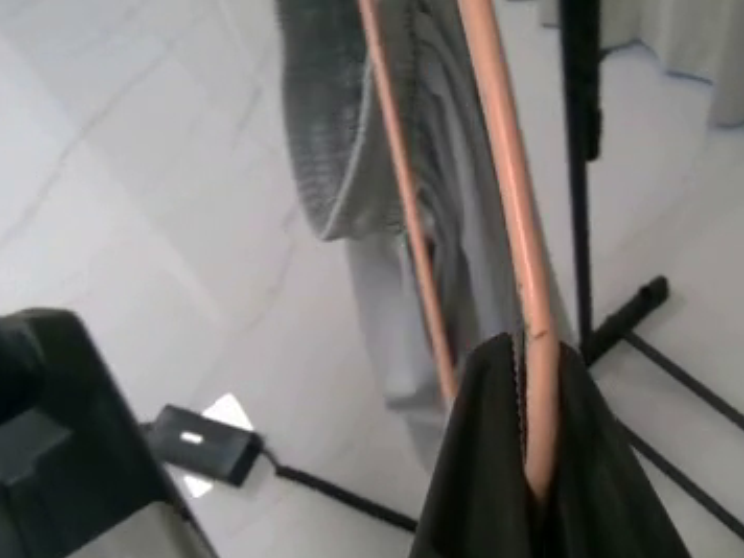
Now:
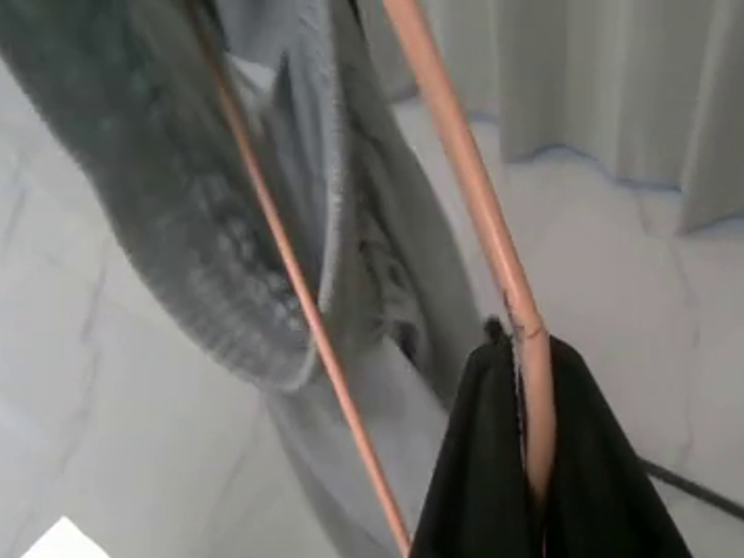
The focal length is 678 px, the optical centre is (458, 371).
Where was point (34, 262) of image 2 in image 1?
[257, 153]
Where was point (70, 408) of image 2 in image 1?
[264, 285]
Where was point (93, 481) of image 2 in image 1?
[271, 351]
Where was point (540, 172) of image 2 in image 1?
out of view
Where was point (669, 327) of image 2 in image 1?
out of view
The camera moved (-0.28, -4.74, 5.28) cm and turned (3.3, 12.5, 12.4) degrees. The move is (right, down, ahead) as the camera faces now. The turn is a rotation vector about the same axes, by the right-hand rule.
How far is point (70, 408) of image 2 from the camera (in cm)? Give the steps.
Match in image 1: (264, 285)
Lens distortion: small
Without the rotation = (264, 285) rotated by (-3.3, -12.5, -12.4) degrees = (81, 382)
Parallax in y = 382 - 408 = -26 px
Pixels from centre = 382 - 371 = 11 px
Depth = (focal length × move down - pixels from centre × move ahead) / parallax = (678 × (-4.74) - 11 × 5.28) / (-26) = (-3213.72 - 58.08) / (-26) = -3271.8 / (-26) = 125.8 cm
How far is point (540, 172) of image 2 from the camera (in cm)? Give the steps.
Match in image 1: out of view, so can't triangulate
Depth ≈ 145.9 cm
